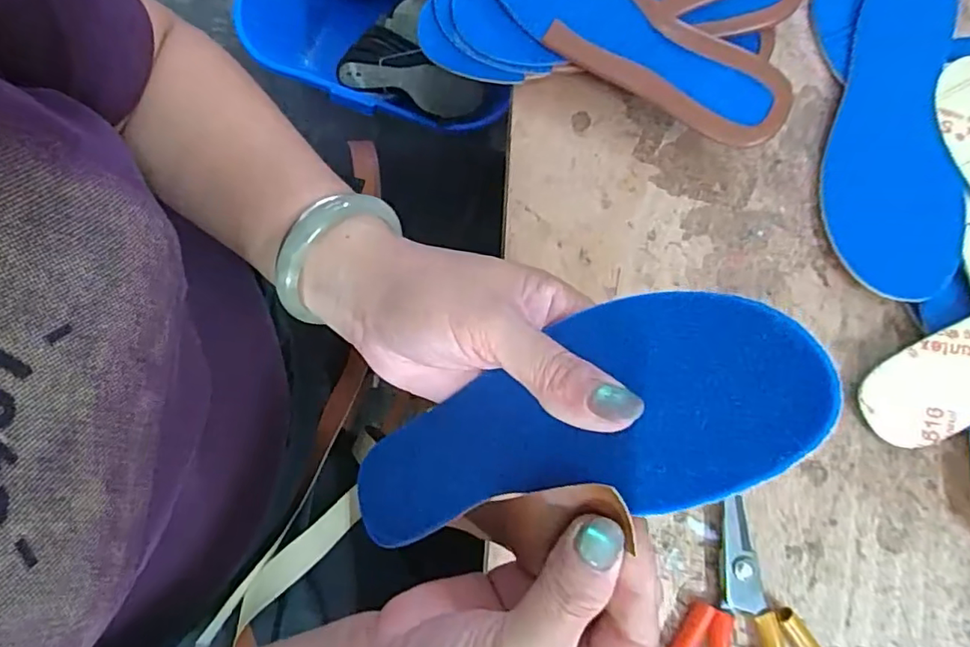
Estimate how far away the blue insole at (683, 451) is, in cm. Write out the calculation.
Edge pixels: (359, 469), (842, 399)
Real size ≈ 19.4 cm
Size in the image = √((842 − 359)² + (469 − 399)²) = 488 px
Focal length ≈ 570 px
Depth = focal length × real size / size in the image = 570 × 19.4 / 488 = 22.7 cm
